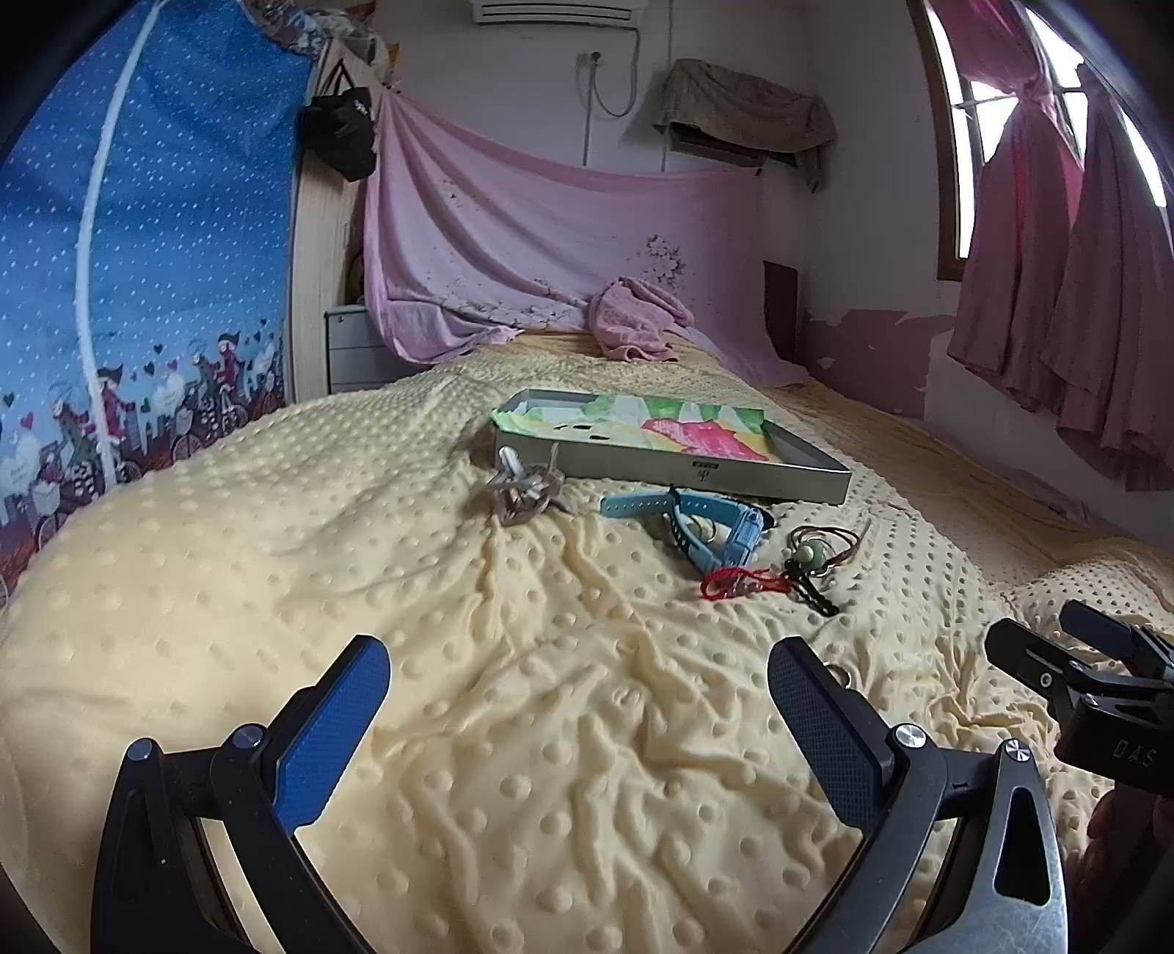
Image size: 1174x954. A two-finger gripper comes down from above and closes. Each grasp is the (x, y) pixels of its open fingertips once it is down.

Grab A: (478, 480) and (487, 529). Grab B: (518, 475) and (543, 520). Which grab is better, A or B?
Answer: B

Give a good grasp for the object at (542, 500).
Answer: [[484, 511], [581, 485]]

